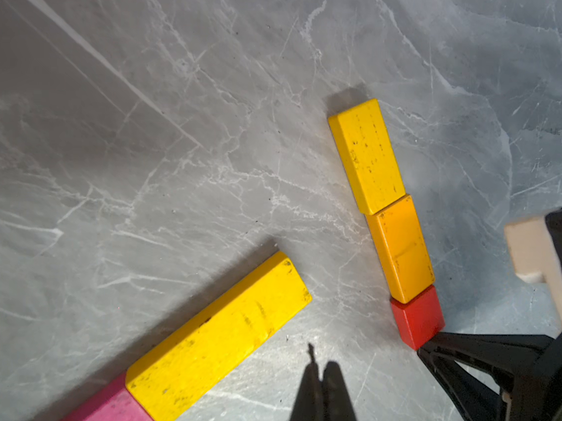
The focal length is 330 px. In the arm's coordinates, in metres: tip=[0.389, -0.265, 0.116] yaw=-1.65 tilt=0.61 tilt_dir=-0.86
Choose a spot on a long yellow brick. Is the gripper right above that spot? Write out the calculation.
Long yellow brick: at (220, 342)
Spot straight below the gripper: (251, 289)
Error right in the image: about -0.015 m
Error up in the image: about -0.023 m
Image right, in the arm's axes = (cos(yaw), sin(yaw)) = (cos(-1.65), sin(-1.65)) = (-0.079, -0.997)
Image up, in the arm's axes = (-sin(yaw), cos(yaw)) = (0.997, -0.079)
Move = error right * image right + error up * image up = -0.015 * (-0.079, -0.997) + (-0.023) * (0.997, -0.079) = (-0.022, 0.017) m
Target = tip + move = (0.389, -0.265) + (-0.022, 0.017) = (0.367, -0.248) m
Length of the move = sqrt((-0.022)^2 + 0.017^2) = 0.028 m
Lined up (within 0.02 m)? 0.028 >= 0.02, so no
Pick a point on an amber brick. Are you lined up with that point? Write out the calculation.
Amber brick: at (405, 249)
Spot straight below the gripper: (251, 289)
Error right in the image: about 0.097 m
Error up in the image: about 0.011 m
Image right, in the arm's axes = (cos(yaw), sin(yaw)) = (cos(-1.65), sin(-1.65)) = (-0.079, -0.997)
Image up, in the arm's axes = (-sin(yaw), cos(yaw)) = (0.997, -0.079)
Move = error right * image right + error up * image up = 0.097 * (-0.079, -0.997) + 0.011 * (0.997, -0.079) = (0.003, -0.098) m
Target = tip + move = (0.389, -0.265) + (0.003, -0.098) = (0.392, -0.363) m
Length of the move = sqrt(0.003^2 + (-0.098)^2) = 0.098 m
Lined up (within 0.02 m)? 0.098 >= 0.02, so no
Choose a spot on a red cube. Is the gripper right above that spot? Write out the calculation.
Red cube: at (418, 321)
Spot straight below the gripper: (251, 289)
Error right in the image: about 0.112 m
Error up in the image: about -0.037 m
Image right, in the arm's axes = (cos(yaw), sin(yaw)) = (cos(-1.65), sin(-1.65)) = (-0.079, -0.997)
Image up, in the arm's axes = (-sin(yaw), cos(yaw)) = (0.997, -0.079)
Move = error right * image right + error up * image up = 0.112 * (-0.079, -0.997) + (-0.037) * (0.997, -0.079) = (-0.046, -0.109) m
Target = tip + move = (0.389, -0.265) + (-0.046, -0.109) = (0.343, -0.374) m
Length of the move = sqrt((-0.046)^2 + (-0.109)^2) = 0.118 m
Lined up (within 0.02 m)? 0.118 >= 0.02, so no
